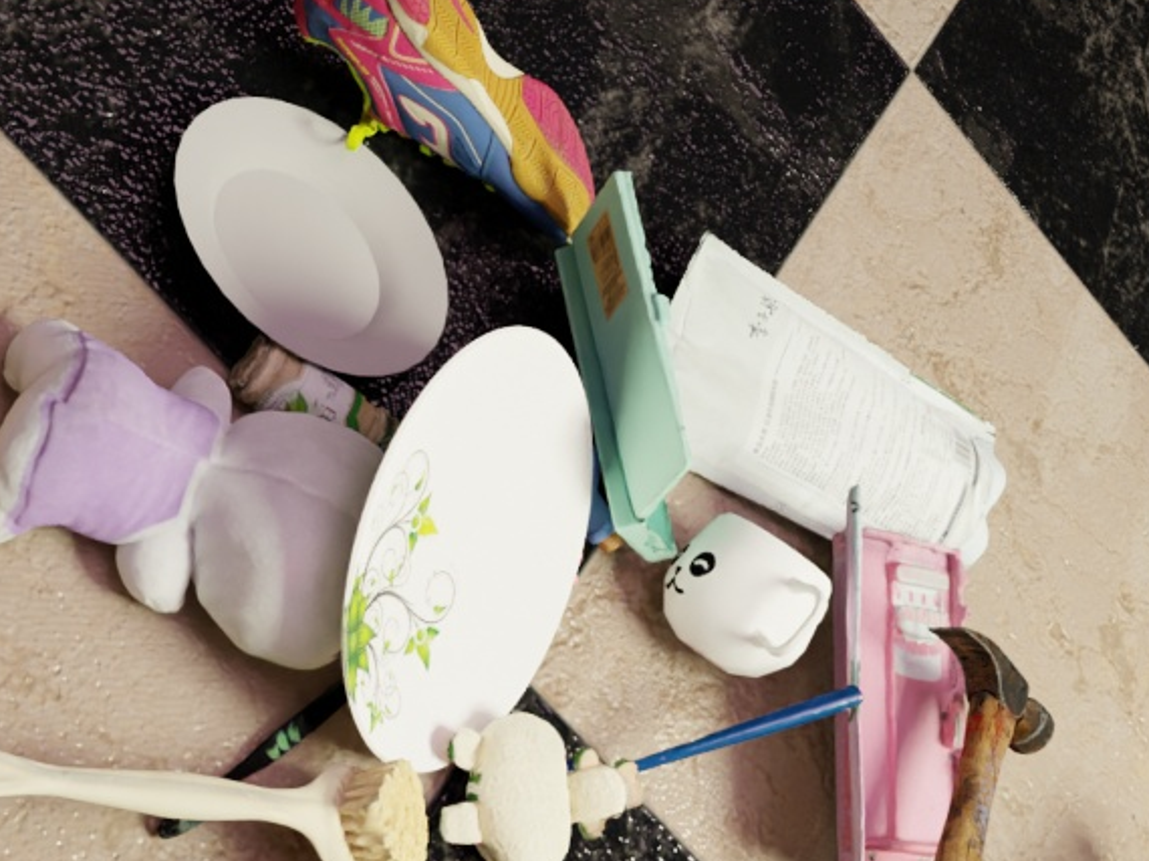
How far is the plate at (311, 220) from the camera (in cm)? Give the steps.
Edge pixels: (199, 114), (426, 358)
Actual size across the view ≈ 17.9 cm
Size in pixels = √((426 − 199)² + (358 − 114)²) = 333 px
Focal length ≈ 1850 px
Depth = focal length × actual size / size in pixels = 1850 × 17.9 / 333 = 99.4 cm
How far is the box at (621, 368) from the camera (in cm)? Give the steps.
Edge pixels: (596, 195), (662, 562)
Actual size across the view ≈ 20.9 cm
Size in pixels = √((662 − 596)² + (562 − 195)²) = 373 px
Depth = focal length × actual size / size in pixels = 1850 × 20.9 / 373 = 103.7 cm
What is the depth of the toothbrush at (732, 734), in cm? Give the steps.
Edge pixels: (636, 770), (862, 695)
Actual size across the view ≈ 12.9 cm
Size in pixels = √((862 − 636)² + (770 − 695)²) = 238 px
Depth = focal length × actual size / size in pixels = 1850 × 12.9 / 238 = 100.3 cm
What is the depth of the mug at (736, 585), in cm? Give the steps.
Edge pixels: (677, 556), (808, 647)
Actual size across the view ≈ 9.1 cm
Size in pixels = √((808 − 677)² + (647 − 556)²) = 160 px
Depth = focal length × actual size / size in pixels = 1850 × 9.1 / 160 = 105.2 cm
